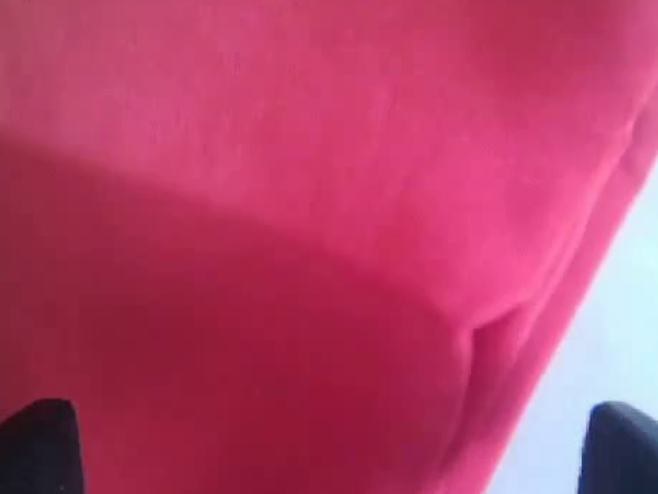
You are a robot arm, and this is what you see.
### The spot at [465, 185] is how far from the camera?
Its depth is about 118 mm.

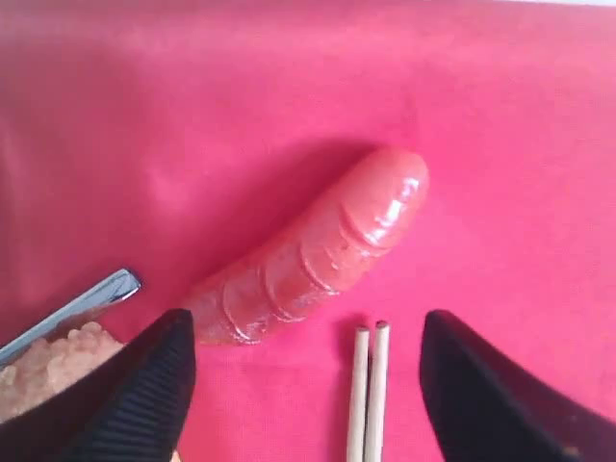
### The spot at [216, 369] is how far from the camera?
Its depth is about 179 mm.

